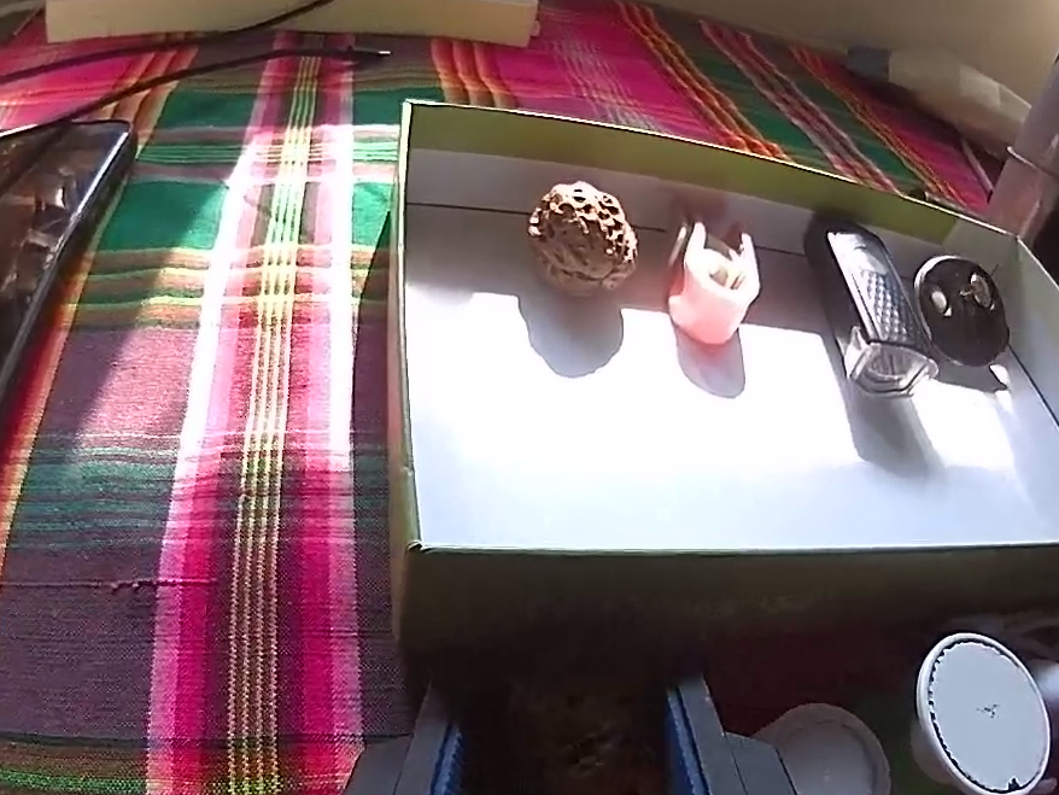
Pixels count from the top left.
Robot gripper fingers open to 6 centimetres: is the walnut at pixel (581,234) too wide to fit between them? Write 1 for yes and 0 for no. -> 0
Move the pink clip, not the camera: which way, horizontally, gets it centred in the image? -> left
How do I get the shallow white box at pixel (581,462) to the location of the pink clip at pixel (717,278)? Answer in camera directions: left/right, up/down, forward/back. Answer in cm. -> right: 4.0, up: 5.5, forward: 3.8
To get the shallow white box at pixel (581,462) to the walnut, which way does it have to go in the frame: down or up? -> up
